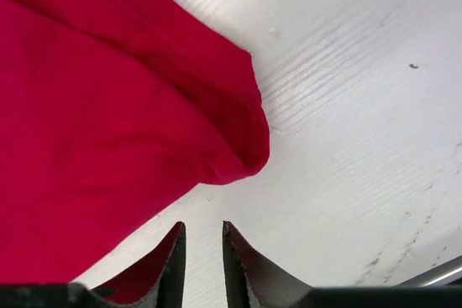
Operator: 18 cm forward along the gripper axis — would that still leave it short of the red cloth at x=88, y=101?
A) Yes
B) No
Robot: B
Operator: which way to nudge the arm for the red cloth, left or right
A) right
B) left
Robot: B
